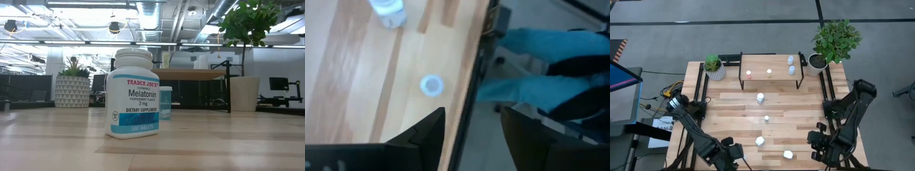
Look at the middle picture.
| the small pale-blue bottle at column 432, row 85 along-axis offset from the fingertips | 16 cm. |
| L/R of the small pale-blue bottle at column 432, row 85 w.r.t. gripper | Left. |
